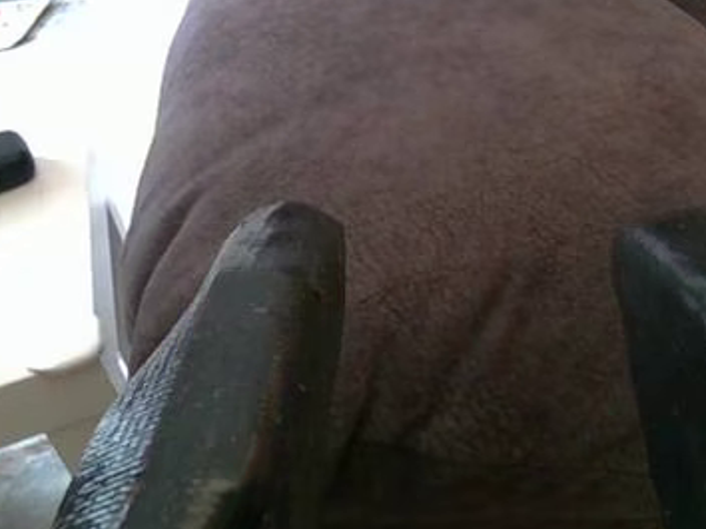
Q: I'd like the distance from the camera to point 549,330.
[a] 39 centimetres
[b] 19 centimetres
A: b
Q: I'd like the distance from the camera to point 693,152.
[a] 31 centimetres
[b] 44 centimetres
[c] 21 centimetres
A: c
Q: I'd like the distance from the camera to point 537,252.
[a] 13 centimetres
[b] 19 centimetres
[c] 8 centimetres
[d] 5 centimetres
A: b
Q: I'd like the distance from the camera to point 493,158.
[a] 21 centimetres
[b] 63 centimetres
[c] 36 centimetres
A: a
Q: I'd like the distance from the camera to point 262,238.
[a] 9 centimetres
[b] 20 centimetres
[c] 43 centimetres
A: a
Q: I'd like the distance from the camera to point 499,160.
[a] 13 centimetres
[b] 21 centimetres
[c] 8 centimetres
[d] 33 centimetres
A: b
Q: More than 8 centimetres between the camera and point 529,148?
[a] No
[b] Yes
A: b
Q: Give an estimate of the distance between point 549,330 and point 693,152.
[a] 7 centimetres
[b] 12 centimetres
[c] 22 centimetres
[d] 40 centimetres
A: a
